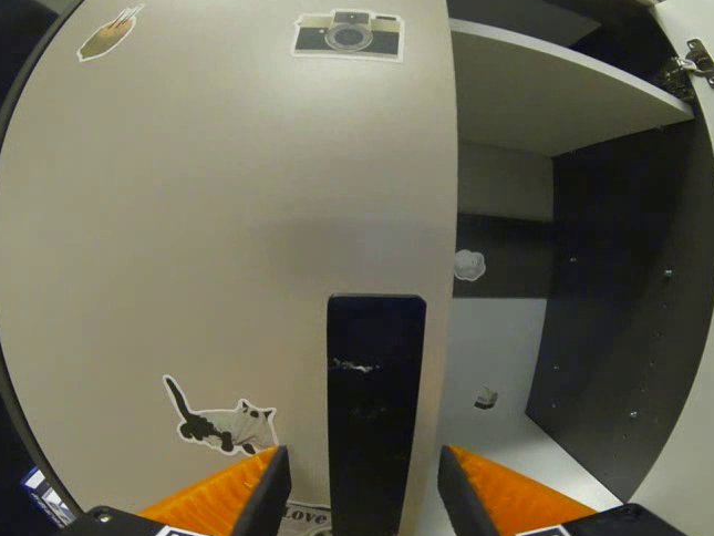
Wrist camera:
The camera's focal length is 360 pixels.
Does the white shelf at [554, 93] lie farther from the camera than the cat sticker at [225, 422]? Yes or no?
yes
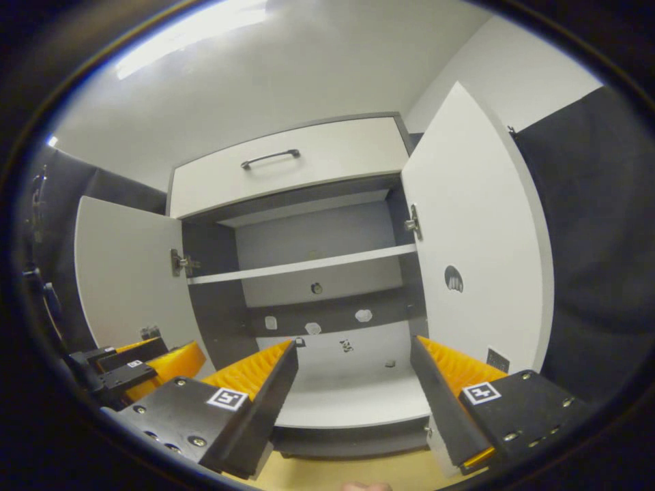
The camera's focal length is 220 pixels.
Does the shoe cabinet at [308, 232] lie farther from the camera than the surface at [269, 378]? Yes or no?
yes
